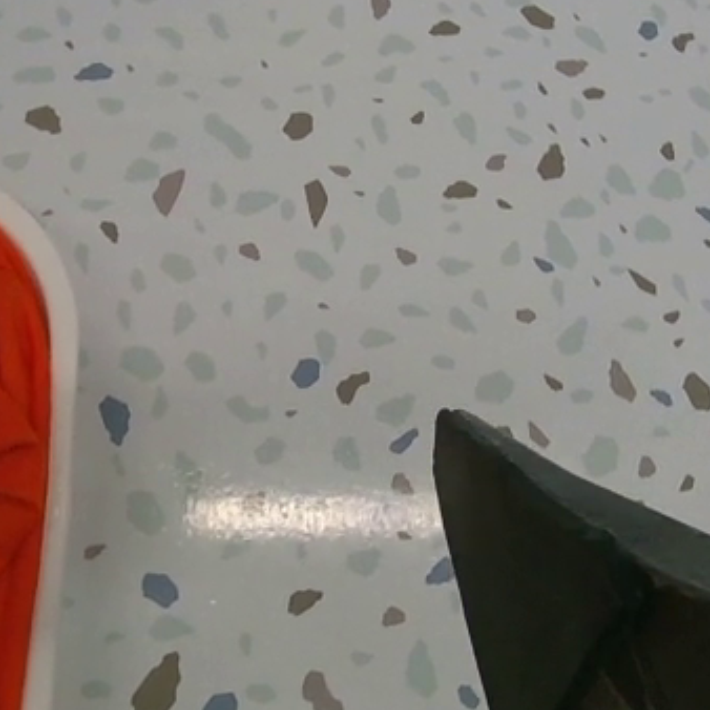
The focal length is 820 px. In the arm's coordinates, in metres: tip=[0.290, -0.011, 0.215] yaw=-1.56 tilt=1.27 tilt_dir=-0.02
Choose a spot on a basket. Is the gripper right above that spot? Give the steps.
Basket: pixel (57, 391)
Where the gripper would land: (157, 557)
Gap right in the picture ~ -0.037 m
Gap up in the picture ~ 0.041 m
Picture right, in the arm's axes = (cos(yaw), sin(yaw)) = (cos(-1.56), sin(-1.56)) = (0.011, -1.000)
Picture up, in the arm's axes = (-sin(yaw), cos(yaw)) = (1.000, 0.011)
Move = gap right * picture right + gap up * picture up = -0.037 * (0.011, -1.000) + 0.041 * (1.000, 0.011) = (0.041, 0.037) m
New position = tip + move = (0.290, -0.011) + (0.041, 0.037) = (0.331, 0.026) m
Length of the move = sqrt(0.041**2 + 0.037**2) = 0.055 m
Lined up (within 0.02 m)? 0.055 >= 0.02, so no
